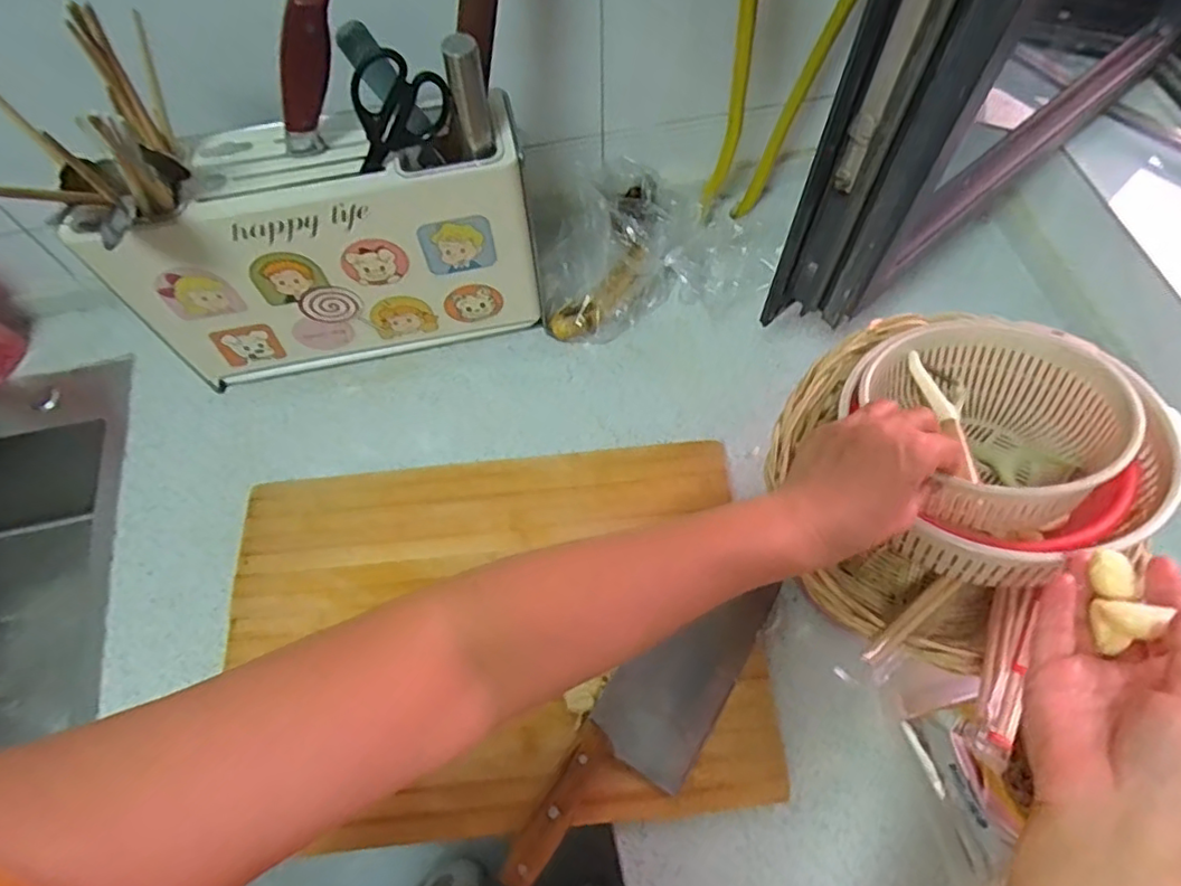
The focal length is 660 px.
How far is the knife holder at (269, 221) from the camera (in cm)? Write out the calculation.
Edge pixels: (59, 239), (519, 145)
True size ≈ 44.8 cm
Size in the image = √((519 - 59)² + (239 - 145)²) = 470 px
Depth = focal length · true size / size in the image = 660 · 44.8 / 470 = 62.9 cm
